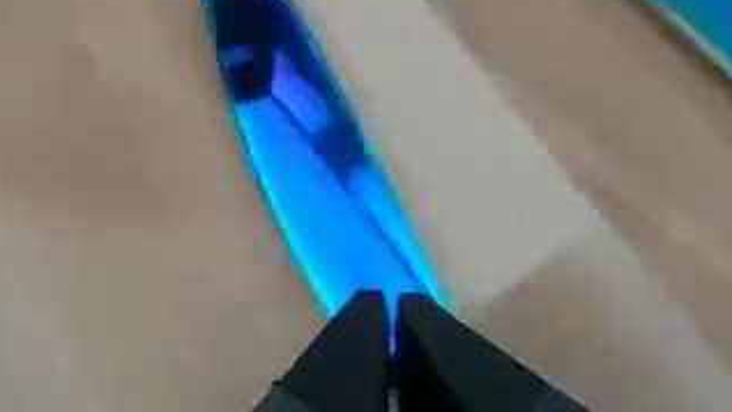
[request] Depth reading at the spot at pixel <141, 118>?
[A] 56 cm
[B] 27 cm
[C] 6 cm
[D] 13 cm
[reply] [D]
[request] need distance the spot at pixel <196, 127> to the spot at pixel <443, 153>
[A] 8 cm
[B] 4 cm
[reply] [B]
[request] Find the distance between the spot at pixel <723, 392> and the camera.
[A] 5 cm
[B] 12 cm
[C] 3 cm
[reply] [B]
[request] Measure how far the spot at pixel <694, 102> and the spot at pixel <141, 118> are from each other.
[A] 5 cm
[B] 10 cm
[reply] [B]
